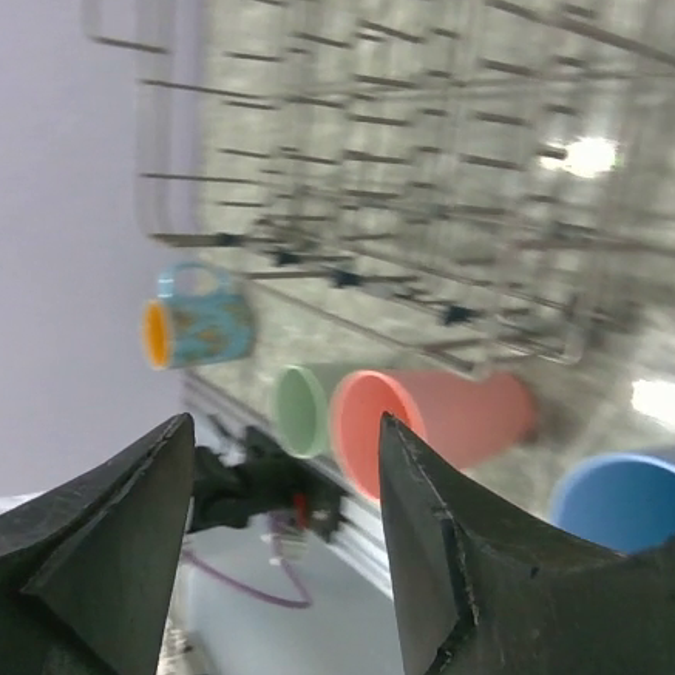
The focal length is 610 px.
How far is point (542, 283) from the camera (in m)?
0.425
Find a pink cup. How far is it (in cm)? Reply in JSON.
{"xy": [470, 419], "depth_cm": 39.0}
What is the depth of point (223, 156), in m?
0.789
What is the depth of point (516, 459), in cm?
45.8
